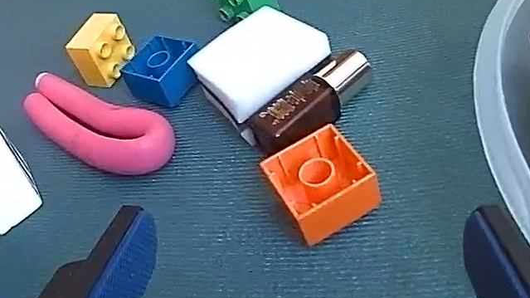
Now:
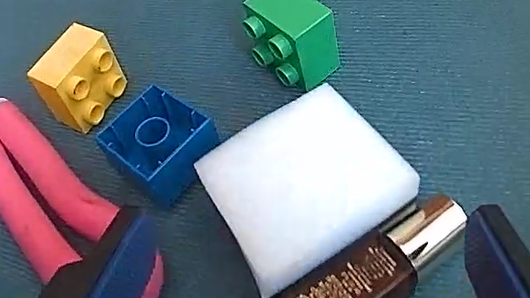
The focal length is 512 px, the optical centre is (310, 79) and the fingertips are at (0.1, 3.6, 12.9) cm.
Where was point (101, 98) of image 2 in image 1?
[118, 59]
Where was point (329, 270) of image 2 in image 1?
[279, 97]
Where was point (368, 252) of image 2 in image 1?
[302, 83]
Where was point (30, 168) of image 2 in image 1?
[70, 107]
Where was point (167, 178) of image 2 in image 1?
[171, 77]
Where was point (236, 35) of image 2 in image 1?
[208, 9]
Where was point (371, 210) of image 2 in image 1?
[303, 64]
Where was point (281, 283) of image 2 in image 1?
[250, 112]
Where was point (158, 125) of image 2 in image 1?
[161, 55]
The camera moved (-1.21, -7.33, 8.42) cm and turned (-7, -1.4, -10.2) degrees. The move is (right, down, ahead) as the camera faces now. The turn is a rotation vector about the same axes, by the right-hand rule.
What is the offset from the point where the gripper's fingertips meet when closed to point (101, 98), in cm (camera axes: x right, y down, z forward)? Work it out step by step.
Same point in image 1: (118, 59)
Lens distortion: large, but it mostly cancels out here
With the camera's turn undone = (118, 59) rotated by (7, 1.4, 10.2) degrees = (141, -37)
Shift in y = -37 - 98 = -135 px
Pixels from centre = -37 - 79 = -116 px
Depth = (focal length * move down - pixels from centre * move ahead) / shift = (512 * (-7.33) - (-116) * 8.42) / (-135) = (-3752.96 - (-976.72)) / (-135) = -2776.24 / (-135) = 20.6 cm
Right of the camera: about -8.9 cm
Down from the camera: about 0.8 cm
Offset = (right, down, depth) - fingertips = (-8.9, 0.8, 20.6) - (0.1, 3.6, 12.9) = (-9.0, -2.8, 7.7) cm
Would the fingertips close on that exact spot? no
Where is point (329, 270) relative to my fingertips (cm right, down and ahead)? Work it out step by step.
Same point in image 1: (279, 97)
Lens distortion: small
With the camera's turn undone = (279, 97) rotated by (7, 1.4, 10.2) degrees = (294, 30)
Shift in y = 30 - 270 = -240 px
Pixels from centre = 30 - 79 = -49 px
Depth = (focal length * move down - pixels from centre * move ahead) / shift = (512 * (-7.33) - (-49) * 8.42) / (-240) = (-3752.96 - (-412.58)) / (-240) = -3340.38 / (-240) = 13.9 cm
Right of the camera: about 0.6 cm
Down from the camera: about 5.4 cm
Offset = (right, down, depth) - fingertips = (0.6, 5.4, 13.9) - (0.1, 3.6, 12.9) = (0.5, 1.8, 1.0) cm
Would the fingertips close on that exact spot? no
